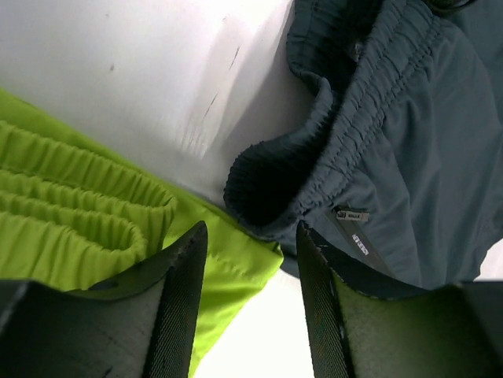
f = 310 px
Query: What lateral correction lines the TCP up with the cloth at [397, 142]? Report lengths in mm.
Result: My estimate is 112 mm to the right.
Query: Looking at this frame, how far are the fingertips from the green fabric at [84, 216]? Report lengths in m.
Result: 0.074 m.
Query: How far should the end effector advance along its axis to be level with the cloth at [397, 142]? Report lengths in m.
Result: About 0.087 m along the axis.
